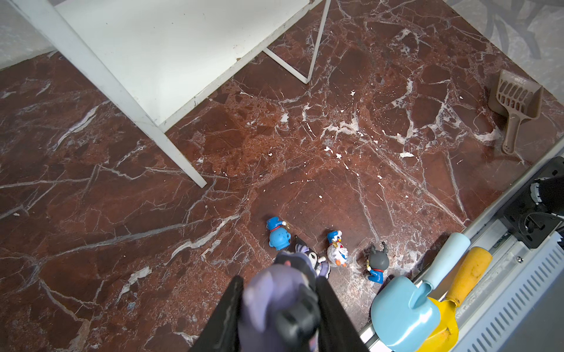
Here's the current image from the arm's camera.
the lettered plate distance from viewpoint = Not in this picture.
